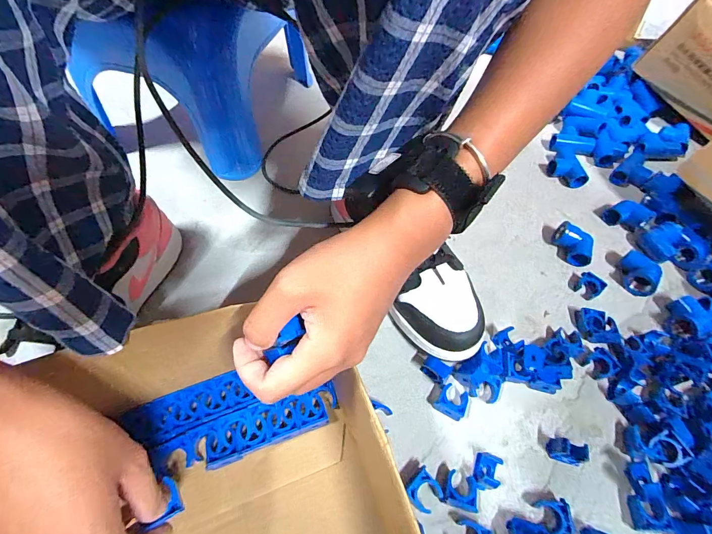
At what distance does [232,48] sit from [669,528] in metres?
0.628

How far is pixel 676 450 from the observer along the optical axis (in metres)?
0.309

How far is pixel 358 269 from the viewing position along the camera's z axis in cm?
19.0

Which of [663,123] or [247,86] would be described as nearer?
[247,86]

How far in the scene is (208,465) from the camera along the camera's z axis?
281 millimetres

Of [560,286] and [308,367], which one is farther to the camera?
[560,286]

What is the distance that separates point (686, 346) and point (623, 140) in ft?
1.220

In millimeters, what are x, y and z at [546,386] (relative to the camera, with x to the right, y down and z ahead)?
(191, 120, 346)

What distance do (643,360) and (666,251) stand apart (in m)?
0.175

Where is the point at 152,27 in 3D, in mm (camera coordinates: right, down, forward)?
(-210, -248, 357)

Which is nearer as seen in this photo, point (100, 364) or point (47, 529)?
point (47, 529)

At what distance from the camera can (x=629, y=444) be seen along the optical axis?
32.8 centimetres

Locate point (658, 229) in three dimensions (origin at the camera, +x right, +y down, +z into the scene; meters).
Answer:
(0.411, -0.051, 0.470)

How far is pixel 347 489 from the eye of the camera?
0.296 meters

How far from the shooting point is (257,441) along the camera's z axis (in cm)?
29.4

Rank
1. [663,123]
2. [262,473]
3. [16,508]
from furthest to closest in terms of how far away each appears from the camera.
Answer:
[663,123] → [262,473] → [16,508]

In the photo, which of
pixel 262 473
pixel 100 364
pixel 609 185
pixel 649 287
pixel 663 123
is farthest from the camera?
pixel 663 123

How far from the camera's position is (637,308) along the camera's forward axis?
430mm

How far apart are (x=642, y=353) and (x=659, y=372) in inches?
0.90

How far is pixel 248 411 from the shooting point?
30.6 cm

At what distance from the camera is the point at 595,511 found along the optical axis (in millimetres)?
300

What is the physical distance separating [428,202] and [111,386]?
0.899 ft

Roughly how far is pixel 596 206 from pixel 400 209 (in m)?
0.461
